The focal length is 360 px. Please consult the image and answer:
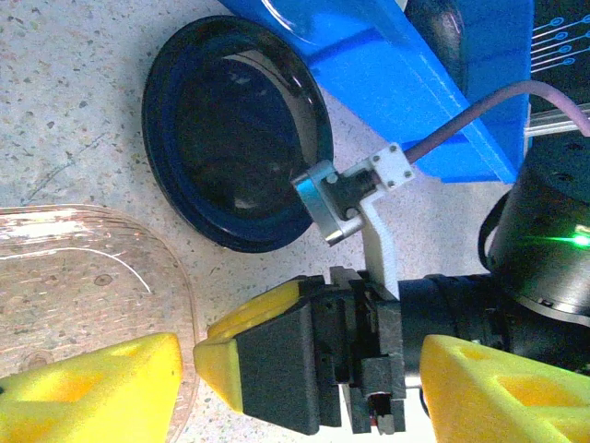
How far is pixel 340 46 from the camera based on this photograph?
0.245 meters

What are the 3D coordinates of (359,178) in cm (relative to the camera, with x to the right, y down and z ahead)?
(3.1, -2.0, 17.1)

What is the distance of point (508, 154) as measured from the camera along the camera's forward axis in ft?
1.278

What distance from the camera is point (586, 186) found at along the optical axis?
128mm

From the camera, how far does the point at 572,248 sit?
131 mm

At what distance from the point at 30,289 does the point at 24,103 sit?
0.085 meters

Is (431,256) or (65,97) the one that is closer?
(65,97)

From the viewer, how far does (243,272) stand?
248 millimetres

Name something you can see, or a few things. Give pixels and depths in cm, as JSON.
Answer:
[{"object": "blue bin", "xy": [396, 83], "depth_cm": 26.8}]

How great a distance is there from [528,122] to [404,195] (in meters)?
0.594

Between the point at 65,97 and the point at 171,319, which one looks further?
the point at 171,319

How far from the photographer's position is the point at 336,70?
0.274m

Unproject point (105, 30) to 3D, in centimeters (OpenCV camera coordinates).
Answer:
(-9.9, -10.0, 18.6)

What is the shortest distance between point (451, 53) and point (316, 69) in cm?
24.7

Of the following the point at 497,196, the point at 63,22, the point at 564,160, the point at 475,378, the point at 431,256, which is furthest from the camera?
the point at 497,196

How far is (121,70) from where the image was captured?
0.192 meters

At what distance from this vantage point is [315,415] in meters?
0.160

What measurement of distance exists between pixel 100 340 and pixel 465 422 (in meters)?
0.178
